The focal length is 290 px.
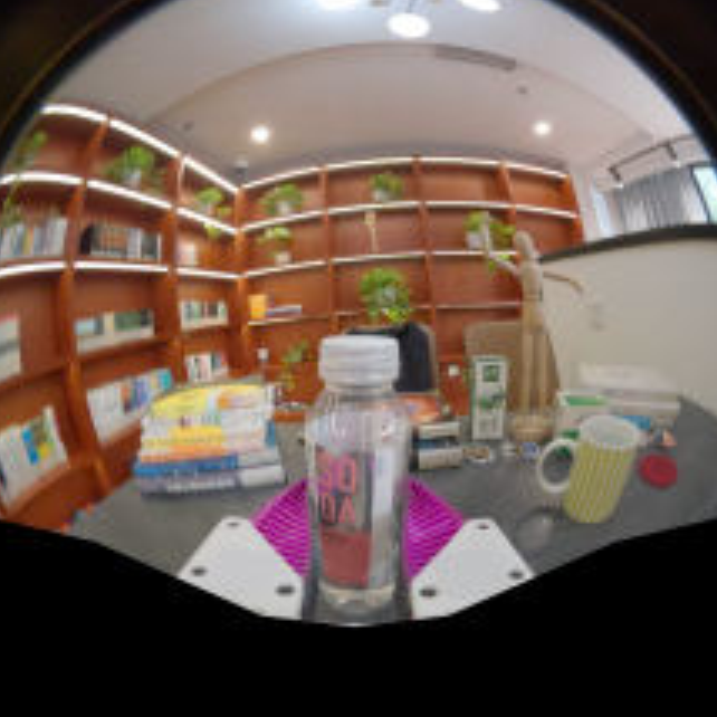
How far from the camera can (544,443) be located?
38.0 centimetres

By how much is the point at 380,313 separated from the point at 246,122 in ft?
6.164

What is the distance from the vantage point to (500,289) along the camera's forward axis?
2.294 meters

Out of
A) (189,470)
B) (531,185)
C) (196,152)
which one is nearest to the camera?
(189,470)

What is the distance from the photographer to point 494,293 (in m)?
2.307

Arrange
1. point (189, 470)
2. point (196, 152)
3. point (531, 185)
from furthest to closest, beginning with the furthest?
point (531, 185), point (196, 152), point (189, 470)

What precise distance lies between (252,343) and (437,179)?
2300mm

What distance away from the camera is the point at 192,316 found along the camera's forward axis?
2005mm

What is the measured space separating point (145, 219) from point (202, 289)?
0.881 meters

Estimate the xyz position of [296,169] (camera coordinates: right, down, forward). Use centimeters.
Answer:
(-54.9, -168.8, 216.8)

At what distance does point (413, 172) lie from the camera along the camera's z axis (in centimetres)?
220.8

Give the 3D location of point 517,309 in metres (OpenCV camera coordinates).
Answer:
(1.406, -0.431, 2.293)

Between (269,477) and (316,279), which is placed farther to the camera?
(316,279)

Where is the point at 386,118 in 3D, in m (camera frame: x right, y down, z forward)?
(0.216, -1.795, 1.620)

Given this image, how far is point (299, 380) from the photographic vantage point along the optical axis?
270.0 cm

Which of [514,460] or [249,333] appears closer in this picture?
[514,460]

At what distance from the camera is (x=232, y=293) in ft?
8.494

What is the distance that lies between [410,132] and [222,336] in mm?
2473

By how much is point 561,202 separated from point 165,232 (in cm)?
344.8

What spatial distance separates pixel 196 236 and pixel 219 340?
989mm

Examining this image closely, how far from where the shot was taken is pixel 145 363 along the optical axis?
157.3 centimetres

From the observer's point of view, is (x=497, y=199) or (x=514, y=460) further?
(x=497, y=199)

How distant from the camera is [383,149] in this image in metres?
2.074
